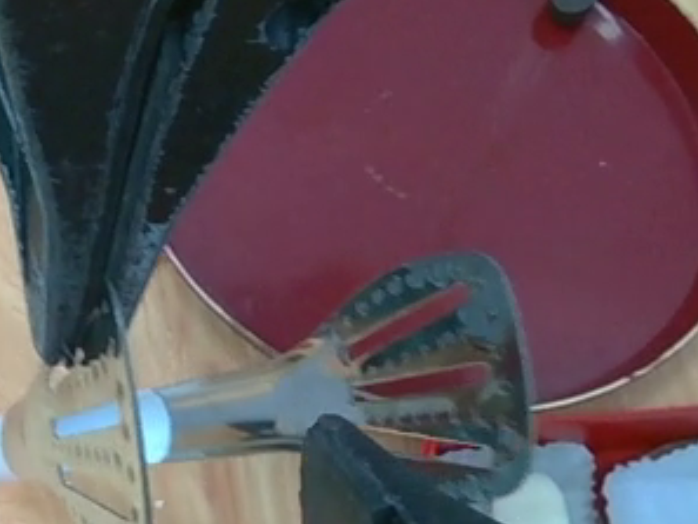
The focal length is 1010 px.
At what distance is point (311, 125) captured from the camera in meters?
0.517

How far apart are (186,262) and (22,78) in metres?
0.360

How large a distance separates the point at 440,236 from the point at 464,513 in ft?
1.314

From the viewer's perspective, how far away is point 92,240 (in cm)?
13.9

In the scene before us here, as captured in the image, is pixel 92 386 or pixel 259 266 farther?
pixel 259 266

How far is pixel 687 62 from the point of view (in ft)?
1.850

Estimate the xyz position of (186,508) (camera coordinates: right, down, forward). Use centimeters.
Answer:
(-6.9, 10.5, 42.0)

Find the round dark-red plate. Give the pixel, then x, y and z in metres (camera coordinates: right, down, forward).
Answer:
(478, 172), at (0.061, -0.044, 0.523)

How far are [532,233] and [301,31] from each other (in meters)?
0.402

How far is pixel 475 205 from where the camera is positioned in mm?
513

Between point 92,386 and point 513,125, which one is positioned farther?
point 513,125

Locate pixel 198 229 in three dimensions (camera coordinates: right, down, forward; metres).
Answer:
(-0.072, -0.016, 0.478)

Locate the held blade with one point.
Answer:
(102, 457)

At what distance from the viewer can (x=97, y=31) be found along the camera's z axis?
107 millimetres

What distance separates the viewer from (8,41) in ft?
0.345

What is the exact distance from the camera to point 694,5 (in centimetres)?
60.4

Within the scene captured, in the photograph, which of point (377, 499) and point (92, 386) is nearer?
point (377, 499)

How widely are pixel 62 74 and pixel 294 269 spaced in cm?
36.7

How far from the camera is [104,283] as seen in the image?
0.150 meters
